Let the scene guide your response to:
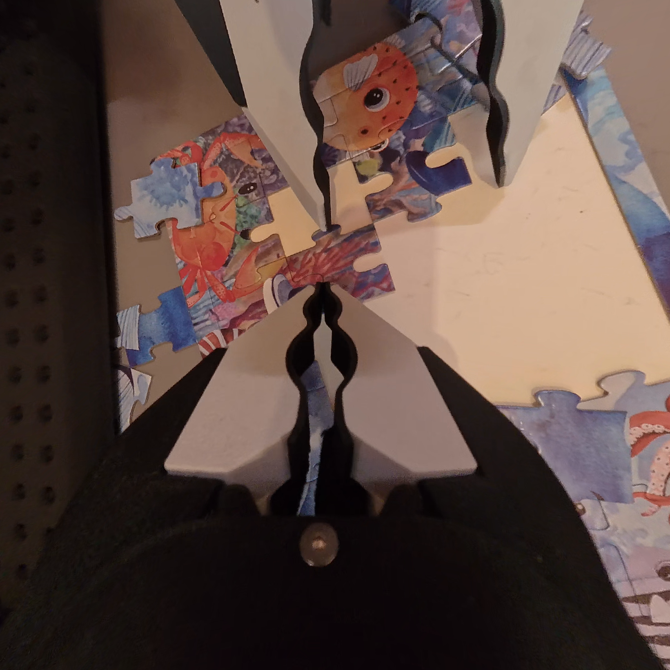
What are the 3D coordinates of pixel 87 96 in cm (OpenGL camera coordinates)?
(-14.6, 14.0, -18.0)

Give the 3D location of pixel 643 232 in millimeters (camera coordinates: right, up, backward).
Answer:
(121, 41, -133)

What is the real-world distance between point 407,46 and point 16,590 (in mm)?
348

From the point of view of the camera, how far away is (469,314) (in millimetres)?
147

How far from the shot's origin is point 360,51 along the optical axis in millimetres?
155

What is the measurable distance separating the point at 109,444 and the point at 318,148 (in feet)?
0.62

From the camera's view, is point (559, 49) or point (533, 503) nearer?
point (533, 503)

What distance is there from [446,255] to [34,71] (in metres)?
0.25

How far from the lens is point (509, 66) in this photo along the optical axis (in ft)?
0.31

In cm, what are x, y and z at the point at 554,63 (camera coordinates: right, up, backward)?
(6.4, 7.9, -9.4)

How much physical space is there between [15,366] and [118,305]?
0.209 feet

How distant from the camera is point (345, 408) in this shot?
0.255 ft

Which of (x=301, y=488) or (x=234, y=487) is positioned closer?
(x=234, y=487)

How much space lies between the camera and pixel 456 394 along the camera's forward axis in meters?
0.08

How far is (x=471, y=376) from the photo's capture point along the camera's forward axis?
0.15 meters

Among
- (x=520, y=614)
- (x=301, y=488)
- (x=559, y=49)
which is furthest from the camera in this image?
(x=301, y=488)

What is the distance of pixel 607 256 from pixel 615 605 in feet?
0.43

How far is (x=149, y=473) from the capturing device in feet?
0.21

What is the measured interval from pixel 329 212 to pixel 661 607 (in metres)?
0.20

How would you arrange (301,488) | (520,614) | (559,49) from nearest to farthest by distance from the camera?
(520,614) → (559,49) → (301,488)

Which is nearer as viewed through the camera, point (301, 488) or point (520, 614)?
point (520, 614)

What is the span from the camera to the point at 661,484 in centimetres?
13.4

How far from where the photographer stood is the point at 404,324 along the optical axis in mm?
153
